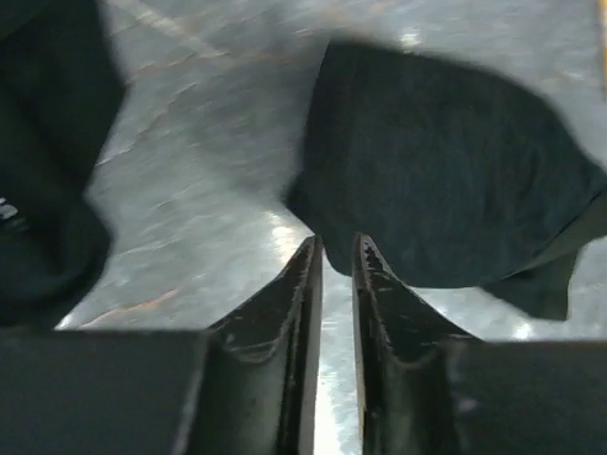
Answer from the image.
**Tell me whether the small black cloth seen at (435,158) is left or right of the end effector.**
That's right.

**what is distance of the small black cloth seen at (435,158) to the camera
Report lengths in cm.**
Around 29.2 centimetres.

